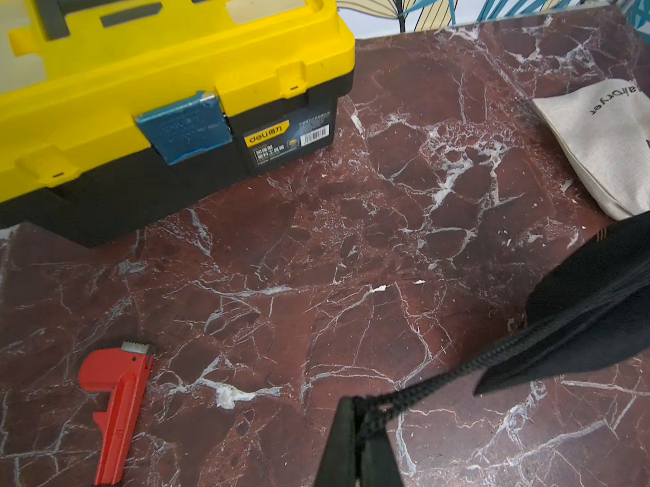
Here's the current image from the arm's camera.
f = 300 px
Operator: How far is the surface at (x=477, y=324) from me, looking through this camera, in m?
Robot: About 0.355 m
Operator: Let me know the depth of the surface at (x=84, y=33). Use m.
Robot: About 0.258 m
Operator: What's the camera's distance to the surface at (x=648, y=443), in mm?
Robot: About 311 mm
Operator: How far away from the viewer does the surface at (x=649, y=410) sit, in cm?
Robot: About 32.2 cm
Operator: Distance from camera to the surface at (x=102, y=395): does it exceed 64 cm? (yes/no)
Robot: No
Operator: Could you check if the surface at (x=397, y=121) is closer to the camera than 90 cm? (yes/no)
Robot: Yes
